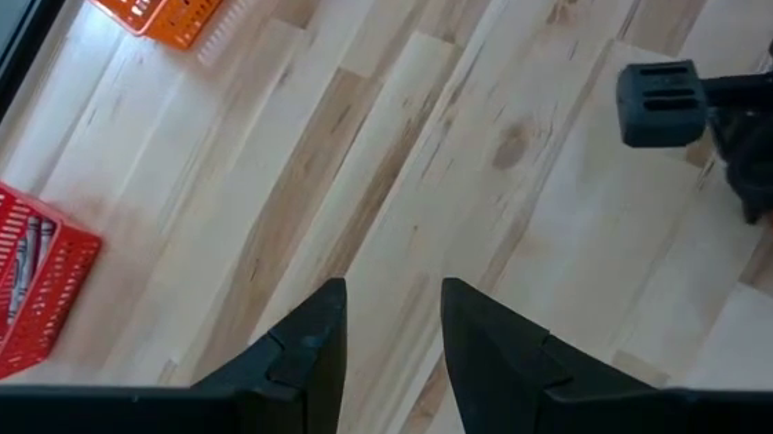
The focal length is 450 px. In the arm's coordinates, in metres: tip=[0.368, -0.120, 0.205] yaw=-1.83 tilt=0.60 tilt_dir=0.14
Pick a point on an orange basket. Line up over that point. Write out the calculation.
Orange basket: pixel (167, 15)
Spot straight below the gripper: (454, 310)
Gap right in the image ≈ -0.215 m
Gap up in the image ≈ 0.237 m
Image right, in the arm's axes = (cos(yaw), sin(yaw)) = (cos(-1.83), sin(-1.83)) = (-0.256, -0.967)
Image up, in the arm's axes = (-sin(yaw), cos(yaw)) = (0.967, -0.256)
Move = gap right · image right + gap up · image up = -0.215 · (-0.256, -0.967) + 0.237 · (0.967, -0.256) = (0.284, 0.147) m
Goal = tip + move = (0.368, -0.120) + (0.284, 0.147) = (0.652, 0.027) m
Distance to move = √(0.284² + 0.147²) = 0.320 m
Lined up to begin with (within 0.02 m)? 0.320 ≥ 0.02, so no
